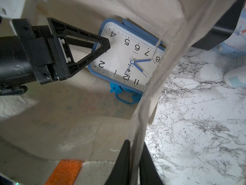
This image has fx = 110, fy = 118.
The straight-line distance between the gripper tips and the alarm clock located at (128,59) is 5.6 in.
